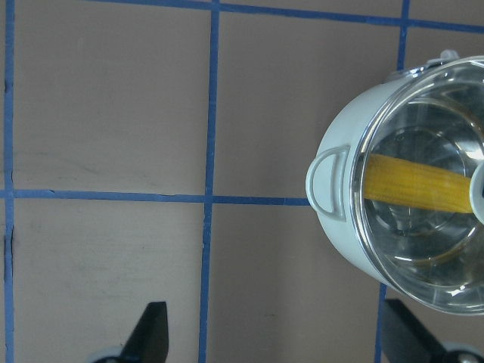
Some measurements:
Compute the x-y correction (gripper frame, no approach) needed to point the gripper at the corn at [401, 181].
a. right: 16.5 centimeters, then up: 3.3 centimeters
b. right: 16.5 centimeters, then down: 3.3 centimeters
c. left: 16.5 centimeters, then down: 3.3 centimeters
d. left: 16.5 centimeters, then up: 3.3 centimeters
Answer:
a. right: 16.5 centimeters, then up: 3.3 centimeters
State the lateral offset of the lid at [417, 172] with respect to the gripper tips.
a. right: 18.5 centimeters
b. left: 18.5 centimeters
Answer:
a. right: 18.5 centimeters
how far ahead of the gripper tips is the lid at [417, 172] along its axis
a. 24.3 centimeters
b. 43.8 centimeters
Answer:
a. 24.3 centimeters
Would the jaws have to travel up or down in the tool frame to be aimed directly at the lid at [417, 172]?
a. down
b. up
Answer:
b. up
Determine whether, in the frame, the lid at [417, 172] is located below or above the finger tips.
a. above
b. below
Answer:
a. above
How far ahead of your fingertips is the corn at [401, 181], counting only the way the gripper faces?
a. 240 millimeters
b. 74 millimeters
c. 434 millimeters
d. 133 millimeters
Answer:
a. 240 millimeters
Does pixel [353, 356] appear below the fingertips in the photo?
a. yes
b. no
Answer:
a. yes
